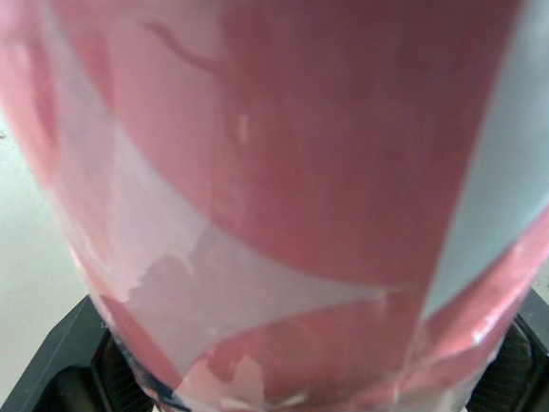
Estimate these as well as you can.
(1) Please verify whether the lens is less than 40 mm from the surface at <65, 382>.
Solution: No.
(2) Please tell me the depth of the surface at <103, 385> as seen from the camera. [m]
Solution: Approximately 0.063 m.
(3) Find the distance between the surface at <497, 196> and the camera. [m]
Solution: Approximately 0.061 m.
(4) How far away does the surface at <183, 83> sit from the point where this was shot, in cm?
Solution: Approximately 5.4 cm.
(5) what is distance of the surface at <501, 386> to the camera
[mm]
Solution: Approximately 66 mm.
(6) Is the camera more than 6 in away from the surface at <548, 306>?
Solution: No.
